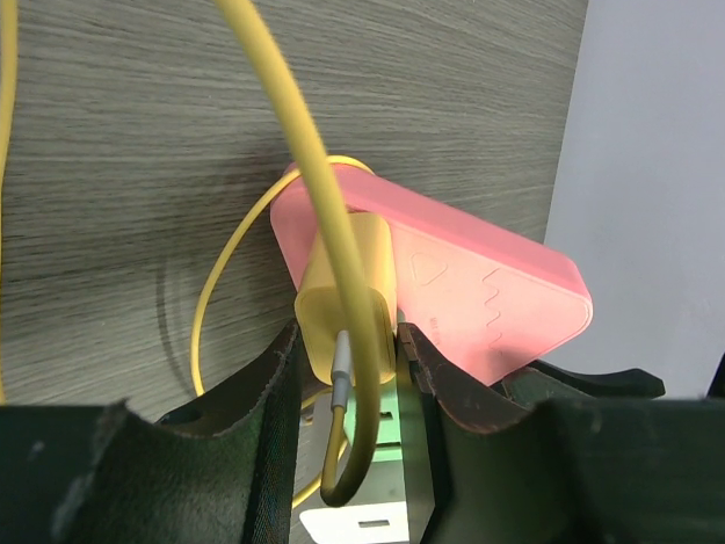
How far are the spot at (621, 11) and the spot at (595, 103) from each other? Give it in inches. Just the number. 3.2
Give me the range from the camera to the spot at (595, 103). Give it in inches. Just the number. 16.0
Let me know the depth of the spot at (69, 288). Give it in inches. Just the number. 5.5
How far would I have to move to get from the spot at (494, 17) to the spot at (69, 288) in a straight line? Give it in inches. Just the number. 10.5
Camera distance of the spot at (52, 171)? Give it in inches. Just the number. 5.1
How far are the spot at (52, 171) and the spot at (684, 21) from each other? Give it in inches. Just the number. 18.3
